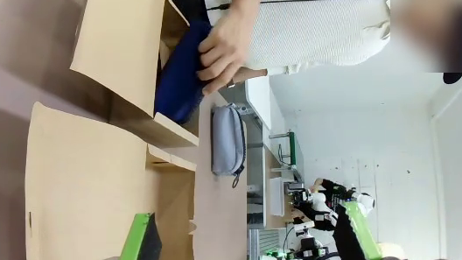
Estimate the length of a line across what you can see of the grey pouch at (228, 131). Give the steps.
Real size ≈ 22.1 cm
Opposite edges: (228, 104), (228, 175)
Size in the image = 175 - 104 = 71 px
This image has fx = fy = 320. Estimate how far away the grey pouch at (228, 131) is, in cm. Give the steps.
Depth = focal length · real size / size in the image = 320 · 22.1 / 71 = 99.6 cm
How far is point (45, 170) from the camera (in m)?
0.269
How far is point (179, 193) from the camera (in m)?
0.600
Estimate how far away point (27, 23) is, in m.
0.330
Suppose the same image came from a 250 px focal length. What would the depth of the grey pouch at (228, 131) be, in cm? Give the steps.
Depth = focal length · real size / size in the image = 250 · 22.1 / 71 = 77.8 cm
